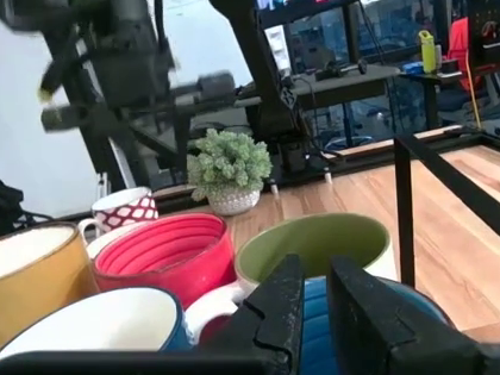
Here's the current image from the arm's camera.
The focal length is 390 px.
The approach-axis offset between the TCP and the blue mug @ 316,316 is 5.0 centimeters.
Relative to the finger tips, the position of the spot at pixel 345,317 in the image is lower.
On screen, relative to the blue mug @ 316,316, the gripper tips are higher.
